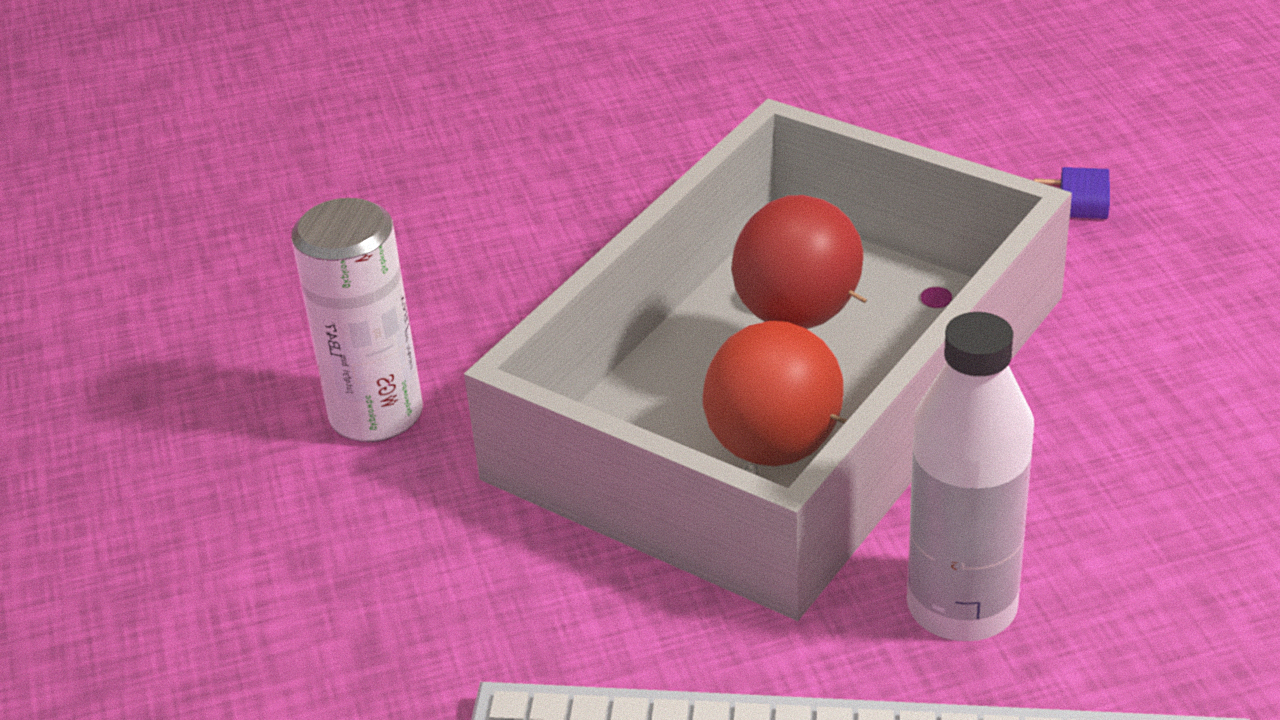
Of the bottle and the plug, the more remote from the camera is the plug.
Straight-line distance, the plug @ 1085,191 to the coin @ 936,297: 129 mm.
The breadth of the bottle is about 53 mm.
